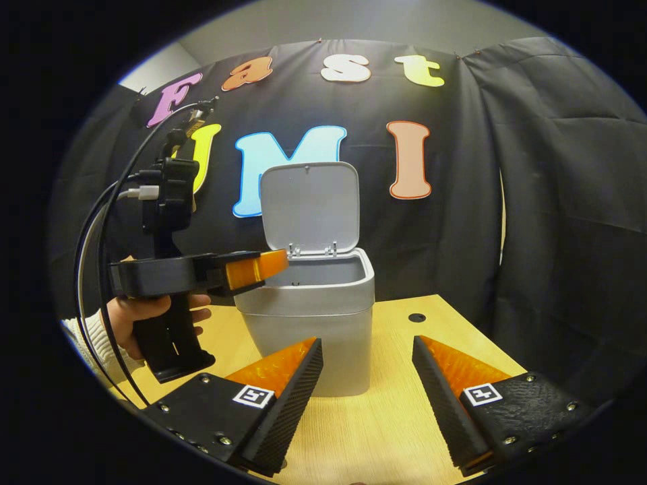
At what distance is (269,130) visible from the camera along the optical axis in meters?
0.568

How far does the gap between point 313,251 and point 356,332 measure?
20.8 cm

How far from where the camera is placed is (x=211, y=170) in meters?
0.593

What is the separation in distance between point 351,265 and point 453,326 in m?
0.376

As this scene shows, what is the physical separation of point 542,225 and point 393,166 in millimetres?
508

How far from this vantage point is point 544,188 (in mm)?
348

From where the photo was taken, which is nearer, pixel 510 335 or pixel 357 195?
pixel 357 195

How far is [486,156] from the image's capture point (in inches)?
20.06

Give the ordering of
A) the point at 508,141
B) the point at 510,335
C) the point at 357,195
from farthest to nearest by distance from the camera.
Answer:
the point at 510,335 > the point at 508,141 > the point at 357,195

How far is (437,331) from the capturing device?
0.480 m

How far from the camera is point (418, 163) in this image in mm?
581

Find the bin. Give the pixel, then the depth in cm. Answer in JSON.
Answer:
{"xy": [343, 346], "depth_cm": 27.6}

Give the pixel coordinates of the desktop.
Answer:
(371, 431)

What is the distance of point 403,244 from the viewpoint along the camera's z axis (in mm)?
654

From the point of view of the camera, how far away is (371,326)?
10.77 inches

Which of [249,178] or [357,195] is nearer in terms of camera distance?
[357,195]

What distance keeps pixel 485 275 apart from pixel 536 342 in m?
0.353

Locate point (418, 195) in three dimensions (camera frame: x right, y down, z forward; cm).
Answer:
(29.1, -16.9, 60.7)

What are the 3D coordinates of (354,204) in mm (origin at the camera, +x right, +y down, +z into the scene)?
(56, -80, 391)
